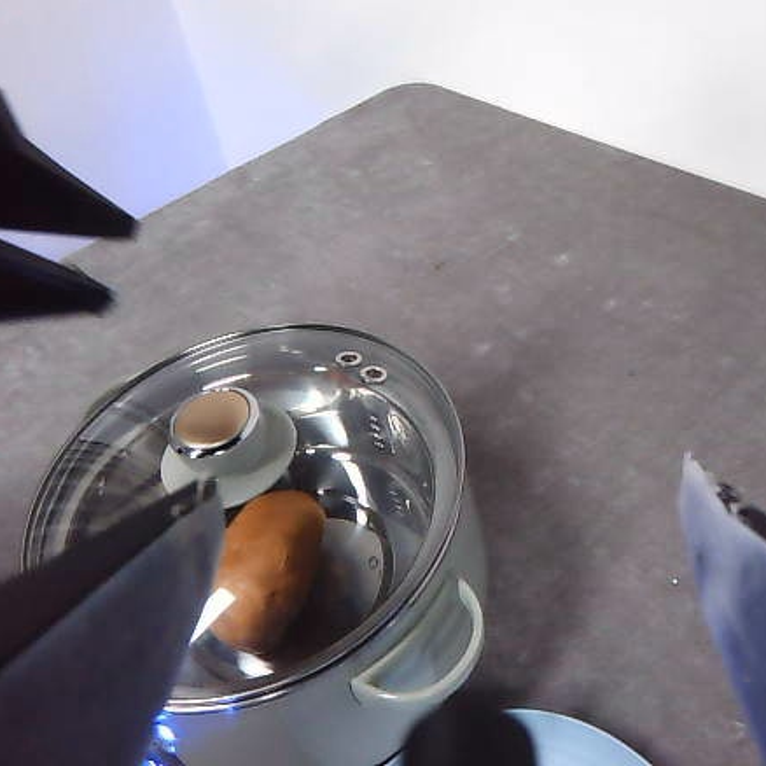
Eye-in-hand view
<question>Would 'it's to the left of the orange-brown potato at (271, 562)' be a correct hint for locating the steamer at (410, 644) in this photo?</question>
<answer>no</answer>
<question>To avoid crossing, the arm entering from the image's right edge should take which object, the orange-brown potato at (271, 562) or the steamer at (410, 644)?</question>
<answer>the steamer</answer>
